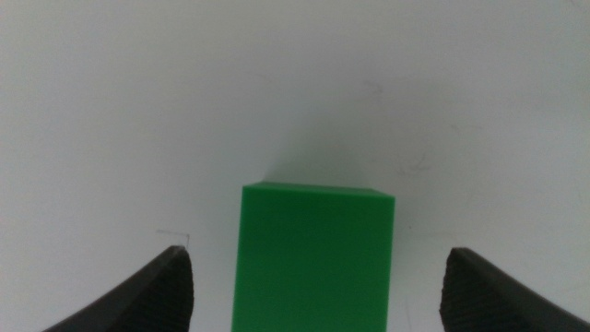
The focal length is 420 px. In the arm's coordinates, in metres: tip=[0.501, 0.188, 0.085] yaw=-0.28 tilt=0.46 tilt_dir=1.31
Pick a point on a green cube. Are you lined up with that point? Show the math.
Green cube: at (314, 256)
Going straight down, the gripper lands at: (313, 274)
Gap right in the image: about 0.001 m
Gap up in the image: about 0.005 m
Image right, in the arm's axes = (cos(yaw), sin(yaw)) = (cos(-0.28), sin(-0.28)) = (0.961, -0.276)
Image up, in the arm's axes = (-sin(yaw), cos(yaw)) = (0.276, 0.961)
Move = gap right * image right + gap up * image up = 0.001 * (0.961, -0.276) + 0.005 * (0.276, 0.961) = (0.002, 0.005) m
New position = tip + move = (0.501, 0.188) + (0.002, 0.005) = (0.503, 0.193) m
Length of the move = sqrt(0.002^2 + 0.005^2) = 0.005 m
Lined up (within 0.02 m)? 0.005 < 0.02, so yes
